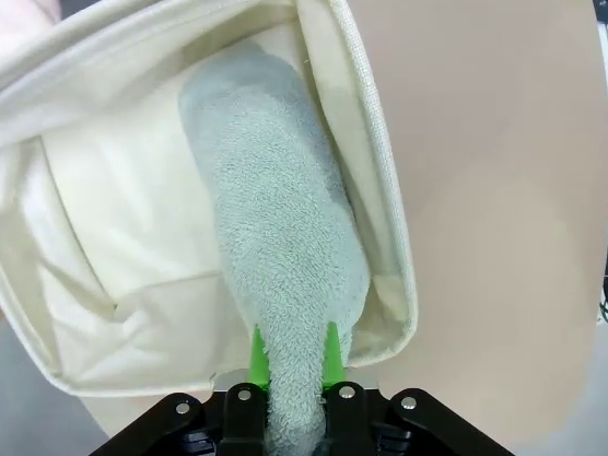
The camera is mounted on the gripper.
The towel located at <281, 241> sits 15.0 centimetres from the camera.
The spot at <296, 449> sits 10.3 centimetres from the camera.
The spot at <60, 26> sits 15.3 centimetres from the camera.
The spot at <110, 235> sits 32.7 centimetres from the camera.
The spot at <404, 31> sits 28.1 centimetres from the camera.
